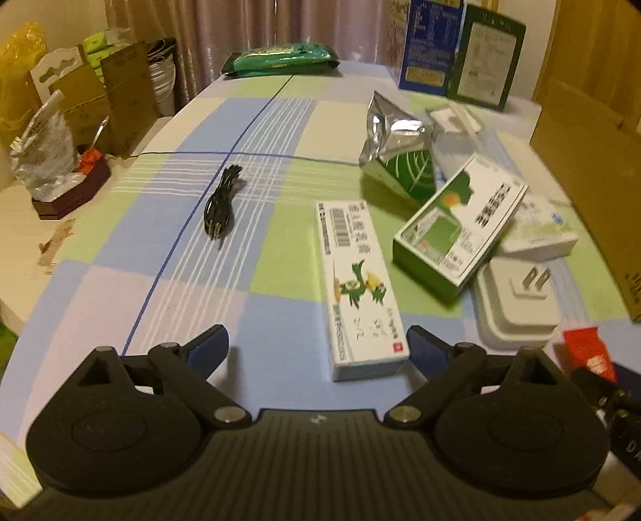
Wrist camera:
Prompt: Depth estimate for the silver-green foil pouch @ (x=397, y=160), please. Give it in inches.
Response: 9.3 inches

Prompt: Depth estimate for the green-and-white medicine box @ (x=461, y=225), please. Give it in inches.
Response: 7.4 inches

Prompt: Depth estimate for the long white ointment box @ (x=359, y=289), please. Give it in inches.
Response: 6.6 inches

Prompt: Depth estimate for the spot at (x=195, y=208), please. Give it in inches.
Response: 9.9 inches

